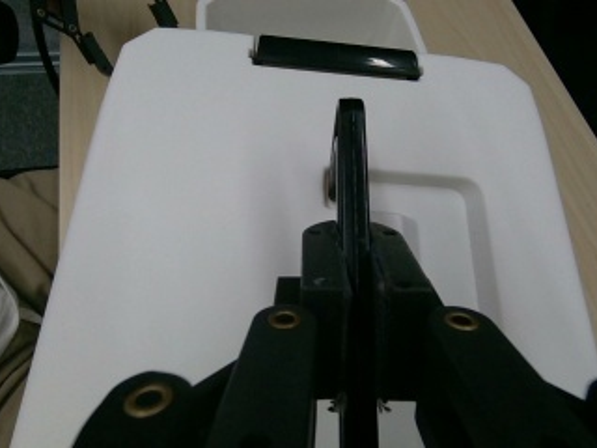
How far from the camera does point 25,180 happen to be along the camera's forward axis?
0.468 meters

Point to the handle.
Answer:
(338, 58)

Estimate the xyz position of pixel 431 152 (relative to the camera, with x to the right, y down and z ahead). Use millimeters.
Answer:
(47, -25, 142)

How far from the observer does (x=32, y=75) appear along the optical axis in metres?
1.195

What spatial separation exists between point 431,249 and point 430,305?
64 mm

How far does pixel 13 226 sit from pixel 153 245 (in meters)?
0.422

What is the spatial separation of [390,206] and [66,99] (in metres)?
0.410

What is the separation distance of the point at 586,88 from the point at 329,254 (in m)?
1.687

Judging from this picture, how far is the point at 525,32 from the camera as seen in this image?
21.85 inches

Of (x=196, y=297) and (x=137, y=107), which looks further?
(x=137, y=107)

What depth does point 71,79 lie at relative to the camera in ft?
1.415

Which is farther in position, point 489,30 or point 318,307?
point 489,30

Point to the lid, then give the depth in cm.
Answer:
(194, 232), 11.6 cm

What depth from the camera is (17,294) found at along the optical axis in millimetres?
429

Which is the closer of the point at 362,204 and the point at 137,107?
the point at 362,204

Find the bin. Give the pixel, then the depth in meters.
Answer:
(305, 21), 0.362 meters

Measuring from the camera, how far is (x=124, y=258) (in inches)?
4.30

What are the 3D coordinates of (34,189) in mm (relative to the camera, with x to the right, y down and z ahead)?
(-298, -39, 463)

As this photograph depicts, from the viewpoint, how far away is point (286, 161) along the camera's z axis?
0.442ft

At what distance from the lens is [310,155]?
0.449 ft
